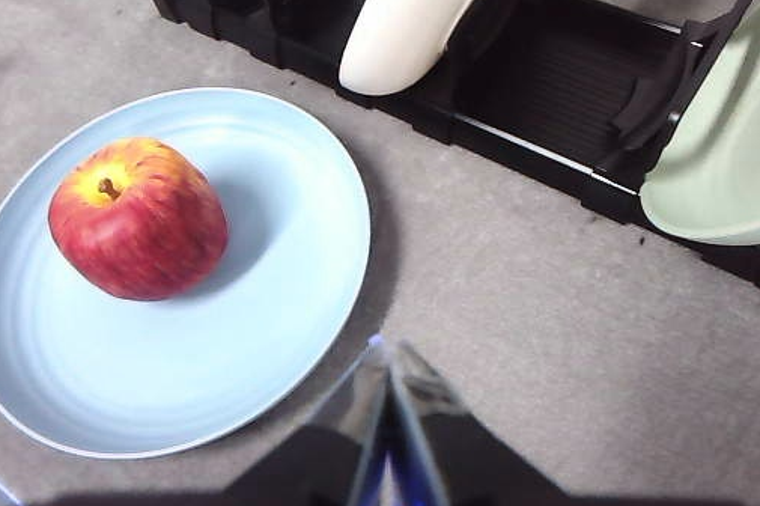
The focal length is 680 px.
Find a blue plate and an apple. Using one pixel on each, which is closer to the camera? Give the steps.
Blue plate: at (101, 375), depth ≈ 32.2 cm
Apple: at (134, 217), depth ≈ 28.7 cm
Comparison: 28.7 < 32.2
Closer: apple
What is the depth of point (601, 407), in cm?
29.0
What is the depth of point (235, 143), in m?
0.378
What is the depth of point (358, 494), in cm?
8.8
